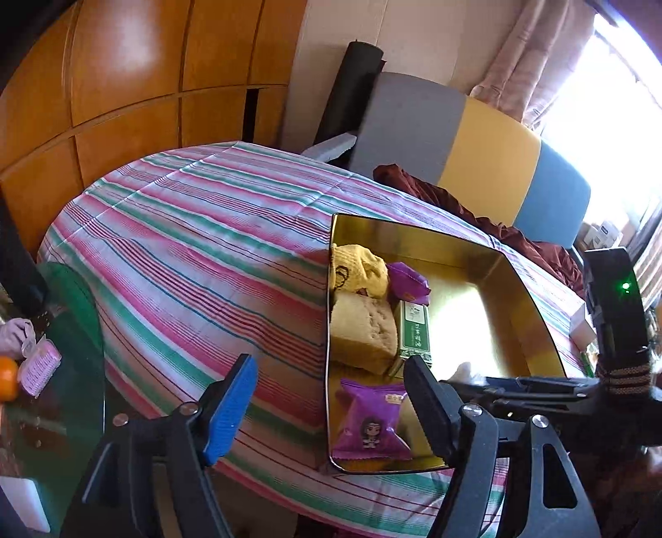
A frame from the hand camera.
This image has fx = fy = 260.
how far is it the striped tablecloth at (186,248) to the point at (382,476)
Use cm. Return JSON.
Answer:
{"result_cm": 32.6}
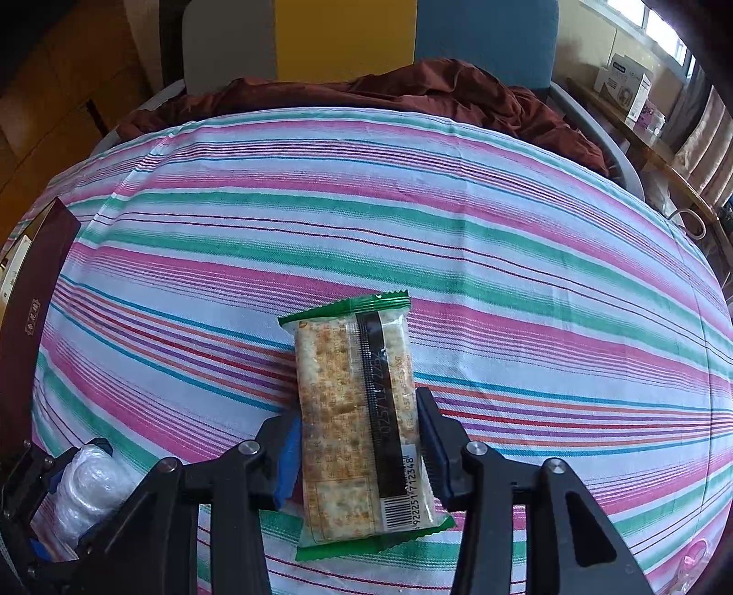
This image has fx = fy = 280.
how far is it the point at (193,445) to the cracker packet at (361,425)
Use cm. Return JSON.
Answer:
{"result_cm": 8.5}
